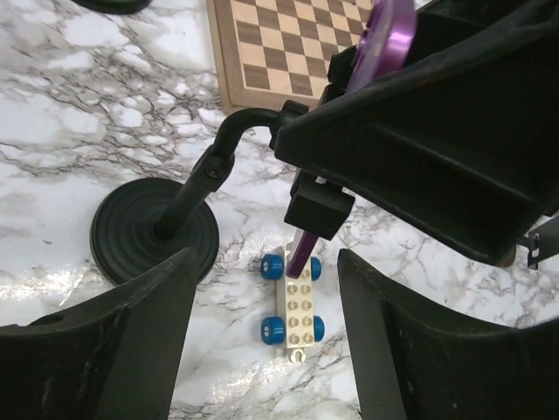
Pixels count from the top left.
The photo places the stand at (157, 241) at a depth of thirty-one centimetres.
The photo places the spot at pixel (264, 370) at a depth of thirty-four centimetres.
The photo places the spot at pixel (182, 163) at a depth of thirty-five centimetres.
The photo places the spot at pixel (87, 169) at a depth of thirty-one centimetres.
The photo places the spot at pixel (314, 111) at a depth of eleven centimetres.
